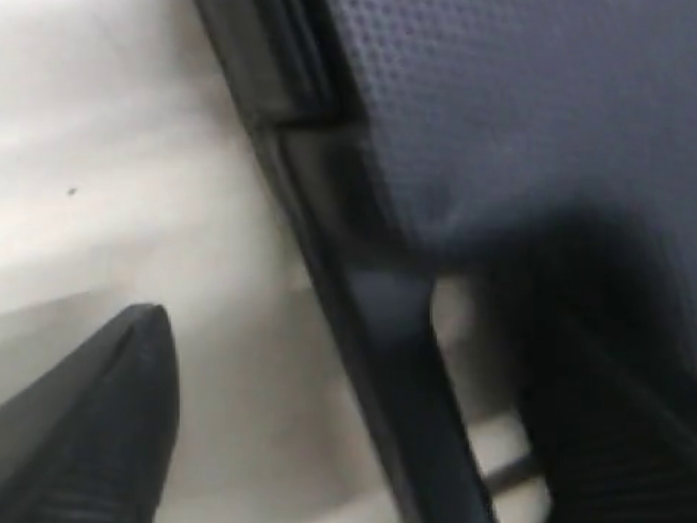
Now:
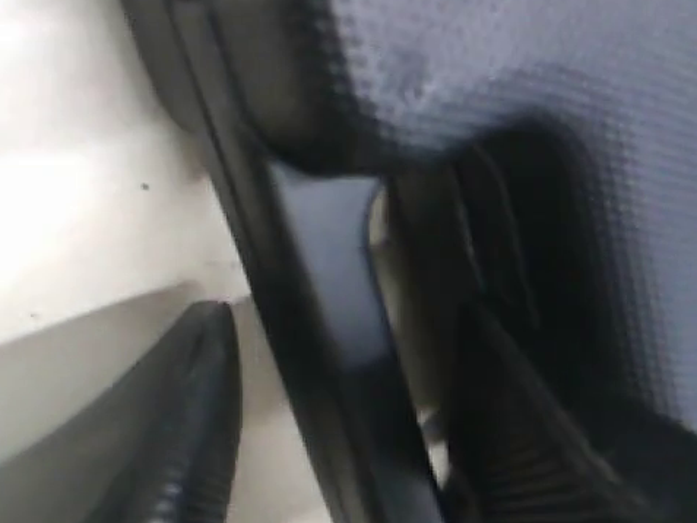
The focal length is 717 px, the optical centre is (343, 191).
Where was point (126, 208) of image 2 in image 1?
[54, 212]
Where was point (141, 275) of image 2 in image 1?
[70, 276]
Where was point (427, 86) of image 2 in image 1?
moved
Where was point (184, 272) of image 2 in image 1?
[117, 276]
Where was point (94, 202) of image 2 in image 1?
[21, 206]
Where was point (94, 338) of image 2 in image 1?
[23, 333]
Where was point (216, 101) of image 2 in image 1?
moved
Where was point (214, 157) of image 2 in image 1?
moved
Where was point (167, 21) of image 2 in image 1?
moved
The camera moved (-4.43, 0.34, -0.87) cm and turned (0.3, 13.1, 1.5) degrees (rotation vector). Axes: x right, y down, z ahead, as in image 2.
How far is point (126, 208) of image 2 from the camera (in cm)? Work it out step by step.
Same point in image 1: (54, 212)
Lens distortion: small
With the camera's turn undone = (54, 212) rotated by (-0.3, -13.1, -1.5) degrees = (-159, 230)
Shift in x = -159 - 126 = -285 px
Pixels from centre = -159 - 343 = -502 px
Depth = (focal length * move right - pixels from centre * move ahead) / shift = (717 * (-4.43) - (-502) * (-0.87)) / (-285) = (-3176.31 - 436.74) / (-285) = -3613.05 / (-285) = 12.7 cm
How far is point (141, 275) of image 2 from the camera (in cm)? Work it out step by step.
Same point in image 1: (70, 276)
Lens distortion: small
With the camera's turn undone = (70, 276) rotated by (-0.3, -13.1, -1.5) degrees = (-137, 301)
Shift in x = -137 - 141 = -278 px
Pixels from centre = -137 - 343 = -480 px
Depth = (focal length * move right - pixels from centre * move ahead) / shift = (717 * (-4.43) - (-480) * (-0.87)) / (-278) = (-3176.31 - 417.6) / (-278) = -3593.91 / (-278) = 12.9 cm
